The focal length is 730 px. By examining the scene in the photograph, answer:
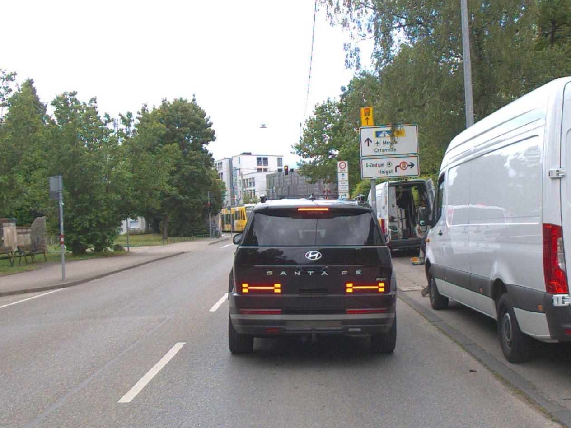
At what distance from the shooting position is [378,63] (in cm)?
2399

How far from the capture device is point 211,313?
11.7 metres

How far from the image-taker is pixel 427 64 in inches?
886

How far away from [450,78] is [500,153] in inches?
547

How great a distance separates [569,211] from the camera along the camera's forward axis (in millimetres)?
6031

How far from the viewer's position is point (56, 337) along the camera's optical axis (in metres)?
10.1

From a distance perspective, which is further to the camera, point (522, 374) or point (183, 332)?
point (183, 332)

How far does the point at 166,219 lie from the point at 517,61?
4645 cm

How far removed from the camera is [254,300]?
7.46 m

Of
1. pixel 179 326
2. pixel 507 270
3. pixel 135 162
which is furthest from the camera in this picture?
pixel 135 162

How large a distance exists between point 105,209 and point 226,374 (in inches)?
1138

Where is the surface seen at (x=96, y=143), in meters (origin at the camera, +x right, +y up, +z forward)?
(-9.14, 3.26, 35.81)

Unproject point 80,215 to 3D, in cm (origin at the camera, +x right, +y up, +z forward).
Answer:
(-974, -8, 3514)

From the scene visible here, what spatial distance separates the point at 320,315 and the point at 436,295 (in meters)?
5.07

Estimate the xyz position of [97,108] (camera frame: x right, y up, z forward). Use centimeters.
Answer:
(-878, 471, 3458)

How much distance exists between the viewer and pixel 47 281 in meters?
21.3

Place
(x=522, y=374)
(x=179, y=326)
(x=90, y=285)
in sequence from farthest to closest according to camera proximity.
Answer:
1. (x=90, y=285)
2. (x=179, y=326)
3. (x=522, y=374)

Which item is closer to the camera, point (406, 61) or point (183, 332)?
point (183, 332)

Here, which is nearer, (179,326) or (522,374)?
(522,374)

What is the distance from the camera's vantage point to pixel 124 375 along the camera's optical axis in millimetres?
7165

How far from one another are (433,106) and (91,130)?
19.5 m

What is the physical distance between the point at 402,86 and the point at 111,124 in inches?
661

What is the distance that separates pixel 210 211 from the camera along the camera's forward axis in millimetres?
70712
